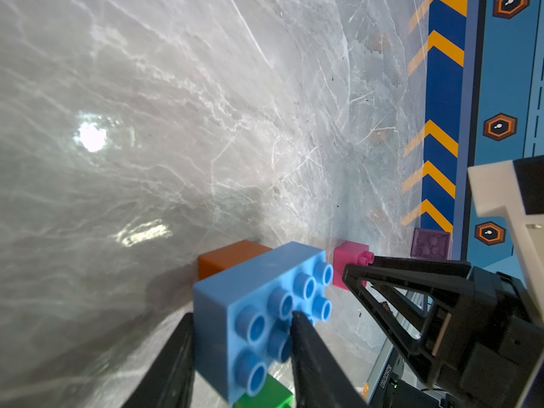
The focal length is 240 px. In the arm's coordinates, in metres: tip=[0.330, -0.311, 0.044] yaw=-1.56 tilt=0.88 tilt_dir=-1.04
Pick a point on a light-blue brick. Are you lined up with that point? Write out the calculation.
Light-blue brick: at (244, 286)
Where the gripper would land if lowered vertically: (245, 325)
Error right in the image ≈ -0.008 m
Error up in the image ≈ 0.019 m
Image right, in the arm's axes = (cos(yaw), sin(yaw)) = (cos(-1.56), sin(-1.56)) = (0.011, -1.000)
Image up, in the arm's axes = (-sin(yaw), cos(yaw)) = (1.000, 0.011)
Move = error right · image right + error up · image up = -0.008 · (0.011, -1.000) + 0.019 · (1.000, 0.011) = (0.019, 0.008) m
Goal = tip + move = (0.330, -0.311) + (0.019, 0.008) = (0.349, -0.303) m
Distance to move = √(0.019² + 0.008²) = 0.021 m
Lined up (within 0.02 m)? 0.021 ≥ 0.02, so no
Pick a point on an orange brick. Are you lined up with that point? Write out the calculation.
Orange brick: at (229, 256)
Where the gripper would land if lowered vertically: (245, 325)
Error right in the image ≈ 0.008 m, ignoring height (the point only appears left of the landing spot because of the viewpoint)
Error up in the image ≈ 0.020 m
Image right, in the arm's axes = (cos(yaw), sin(yaw)) = (cos(-1.56), sin(-1.56)) = (0.011, -1.000)
Image up, in the arm's axes = (-sin(yaw), cos(yaw)) = (1.000, 0.011)
Move = error right · image right + error up · image up = 0.008 · (0.011, -1.000) + 0.020 · (1.000, 0.011) = (0.020, -0.008) m
Goal = tip + move = (0.330, -0.311) + (0.020, -0.008) = (0.350, -0.319) m
Distance to move = √(0.020² + (-0.008)²) = 0.022 m
Lined up (within 0.02 m)? 0.022 ≥ 0.02, so no
